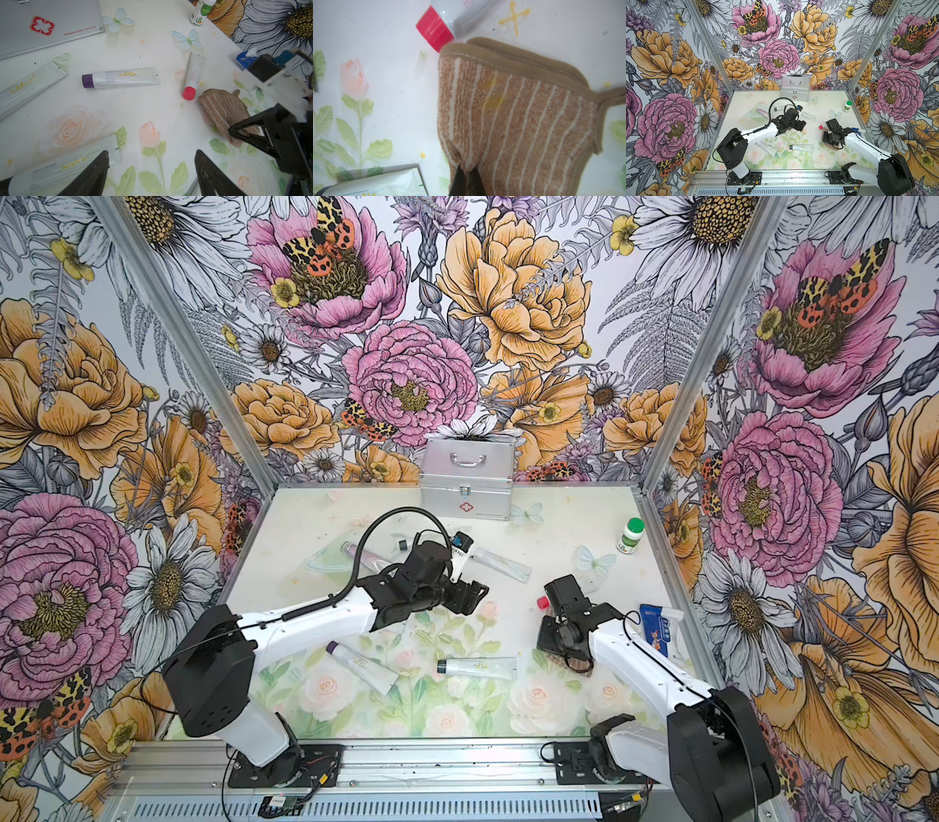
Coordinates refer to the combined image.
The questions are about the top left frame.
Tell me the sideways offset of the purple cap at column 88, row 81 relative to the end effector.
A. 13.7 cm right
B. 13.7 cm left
B.
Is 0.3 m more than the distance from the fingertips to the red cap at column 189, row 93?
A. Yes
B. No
A.
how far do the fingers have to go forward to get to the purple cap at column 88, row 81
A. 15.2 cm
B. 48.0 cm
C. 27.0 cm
A.
